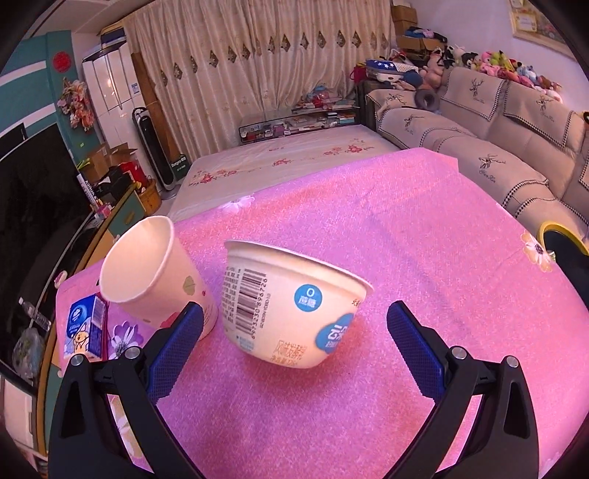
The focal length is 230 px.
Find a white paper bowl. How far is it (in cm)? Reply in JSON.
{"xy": [291, 306], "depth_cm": 9.7}
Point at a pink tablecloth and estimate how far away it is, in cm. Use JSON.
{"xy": [405, 240], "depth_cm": 20.3}
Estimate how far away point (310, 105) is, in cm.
216.4
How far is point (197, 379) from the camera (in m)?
0.138
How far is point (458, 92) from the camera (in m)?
1.196
